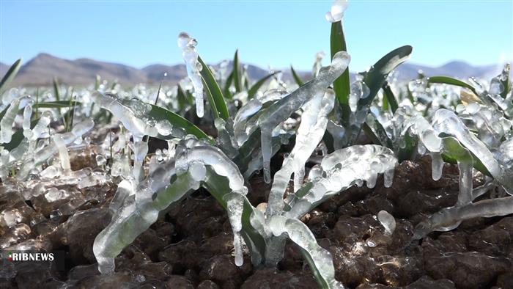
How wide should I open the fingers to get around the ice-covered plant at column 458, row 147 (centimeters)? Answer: 7.9
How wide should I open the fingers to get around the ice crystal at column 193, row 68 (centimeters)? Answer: 0.7
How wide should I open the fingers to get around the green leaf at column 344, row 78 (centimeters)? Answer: 1.0
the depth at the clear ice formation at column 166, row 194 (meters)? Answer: 0.349
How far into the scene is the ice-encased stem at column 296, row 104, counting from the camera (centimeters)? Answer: 38.0
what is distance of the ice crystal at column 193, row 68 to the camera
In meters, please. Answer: 0.402
